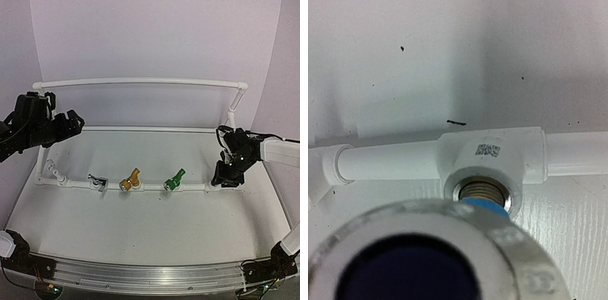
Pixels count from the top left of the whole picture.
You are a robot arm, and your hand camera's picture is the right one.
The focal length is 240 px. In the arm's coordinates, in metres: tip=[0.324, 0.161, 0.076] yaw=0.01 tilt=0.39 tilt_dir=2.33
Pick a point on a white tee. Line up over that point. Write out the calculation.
White tee: at (491, 154)
Going straight down, the gripper lands at: (500, 217)
Offset right in the image ≈ 0.003 m
Offset up in the image ≈ 0.053 m
Image right, in the arm's axes = (cos(yaw), sin(yaw)) = (cos(0.01), sin(0.01)) = (1.000, 0.010)
Image up, in the arm's axes = (-sin(yaw), cos(yaw)) = (-0.010, 1.000)
Move = offset right × image right + offset up × image up = 0.003 × (1.000, 0.010) + 0.053 × (-0.010, 1.000) = (0.002, 0.053) m
New position = tip + move = (0.324, 0.161) + (0.002, 0.053) = (0.326, 0.214) m
Length of the move = √(0.002² + 0.053²) = 0.053 m
Lined up before moving (within 0.02 m)? 0.053 ≥ 0.02, so no
